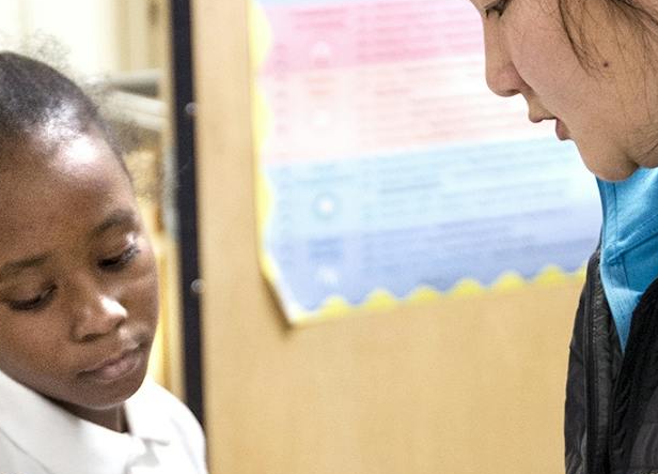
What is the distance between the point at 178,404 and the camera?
159 cm

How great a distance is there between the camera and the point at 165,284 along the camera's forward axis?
250 centimetres

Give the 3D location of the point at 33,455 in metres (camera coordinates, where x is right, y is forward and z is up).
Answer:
(-0.23, 1.32, -0.17)

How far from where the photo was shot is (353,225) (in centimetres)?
248

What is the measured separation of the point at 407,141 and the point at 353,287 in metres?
0.23

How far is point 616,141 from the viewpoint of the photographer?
39.6 inches

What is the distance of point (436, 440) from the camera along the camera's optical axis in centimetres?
260

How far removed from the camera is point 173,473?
1.47 metres

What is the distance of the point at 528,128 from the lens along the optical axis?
261 cm

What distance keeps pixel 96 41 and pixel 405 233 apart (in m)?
2.32

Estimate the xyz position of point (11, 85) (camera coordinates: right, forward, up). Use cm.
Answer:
(-26, 139, 12)

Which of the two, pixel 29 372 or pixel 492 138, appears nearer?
pixel 29 372

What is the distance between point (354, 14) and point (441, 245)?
0.37m

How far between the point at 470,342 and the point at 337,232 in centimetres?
29

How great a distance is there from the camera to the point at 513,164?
2.58m

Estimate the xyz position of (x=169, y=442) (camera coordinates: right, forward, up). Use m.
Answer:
(-0.14, 1.48, -0.18)

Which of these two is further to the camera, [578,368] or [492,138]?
[492,138]

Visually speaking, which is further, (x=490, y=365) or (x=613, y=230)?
(x=490, y=365)

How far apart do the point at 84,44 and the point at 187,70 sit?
2.47 meters

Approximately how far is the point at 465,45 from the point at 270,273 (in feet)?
1.49

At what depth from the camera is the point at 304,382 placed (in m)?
2.48

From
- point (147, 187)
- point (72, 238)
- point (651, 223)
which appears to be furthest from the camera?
point (147, 187)

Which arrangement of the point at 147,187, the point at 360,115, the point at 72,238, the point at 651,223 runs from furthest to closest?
the point at 360,115 > the point at 147,187 > the point at 72,238 > the point at 651,223
